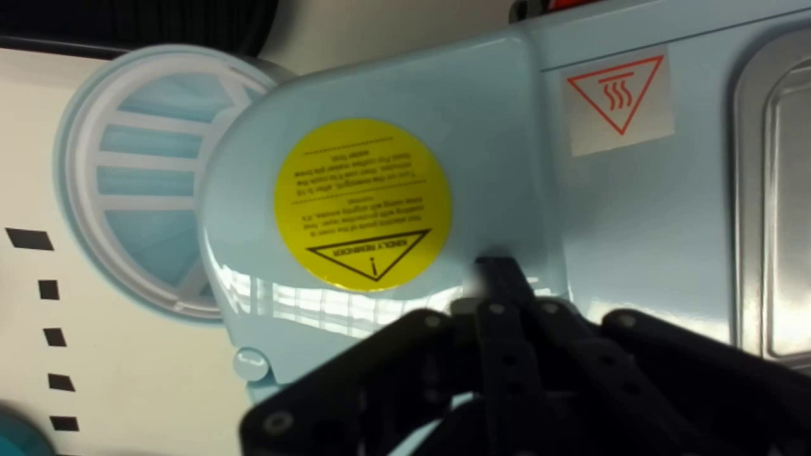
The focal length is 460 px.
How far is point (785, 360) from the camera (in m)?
0.193
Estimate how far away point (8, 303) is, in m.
0.430
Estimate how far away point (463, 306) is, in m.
0.140
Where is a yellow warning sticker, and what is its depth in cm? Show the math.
Location: (362, 200)
Edge pixels: (274, 205), (450, 205)
Size in pixels = 450 - 274 = 176 px
Actual size ~ 6.4 cm
Distance = focal length * actual size / size in pixels = 460 * 6.4 / 176 = 16.7 cm
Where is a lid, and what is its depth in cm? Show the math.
Location: (156, 106)
Edge pixels: (123, 290), (181, 45)
Size in pixels = sqrt((181 - 123)**2 + (290 - 45)**2) = 252 px
Actual size ~ 10.6 cm
Distance = focal length * actual size / size in pixels = 460 * 10.6 / 252 = 19.3 cm
